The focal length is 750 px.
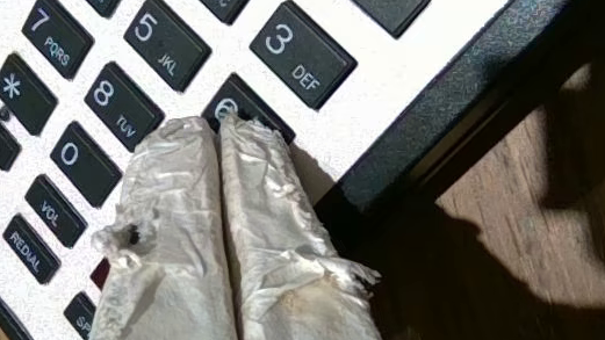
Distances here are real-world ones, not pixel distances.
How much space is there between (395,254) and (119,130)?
0.07m

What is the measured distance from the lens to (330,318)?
0.285ft

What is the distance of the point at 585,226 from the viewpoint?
0.500 feet

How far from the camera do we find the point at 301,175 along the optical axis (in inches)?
4.88

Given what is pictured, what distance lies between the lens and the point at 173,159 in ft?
0.36

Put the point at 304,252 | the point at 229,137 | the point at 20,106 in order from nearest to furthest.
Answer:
the point at 304,252
the point at 229,137
the point at 20,106

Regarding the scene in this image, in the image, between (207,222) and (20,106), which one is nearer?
(207,222)

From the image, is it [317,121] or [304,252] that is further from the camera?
[317,121]

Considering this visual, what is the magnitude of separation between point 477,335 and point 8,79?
4.30 inches

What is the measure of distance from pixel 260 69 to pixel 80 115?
0.04 m

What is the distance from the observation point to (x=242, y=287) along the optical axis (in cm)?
9.1

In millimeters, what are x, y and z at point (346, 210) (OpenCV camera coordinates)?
(6, 6, 122)

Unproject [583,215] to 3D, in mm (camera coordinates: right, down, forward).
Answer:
(50, 9, 152)

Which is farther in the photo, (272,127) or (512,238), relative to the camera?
(512,238)

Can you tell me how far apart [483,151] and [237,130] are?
0.188 ft

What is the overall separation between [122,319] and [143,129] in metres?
0.06

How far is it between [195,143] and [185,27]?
0.080ft

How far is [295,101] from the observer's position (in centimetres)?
12.2

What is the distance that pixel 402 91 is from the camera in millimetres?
115

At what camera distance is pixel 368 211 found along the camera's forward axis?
0.399ft

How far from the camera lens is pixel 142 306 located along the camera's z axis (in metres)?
0.08

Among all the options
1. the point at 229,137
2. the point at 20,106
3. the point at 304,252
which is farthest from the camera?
the point at 20,106

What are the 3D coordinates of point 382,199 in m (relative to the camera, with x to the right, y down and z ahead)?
(0.011, 0.005, 0.121)
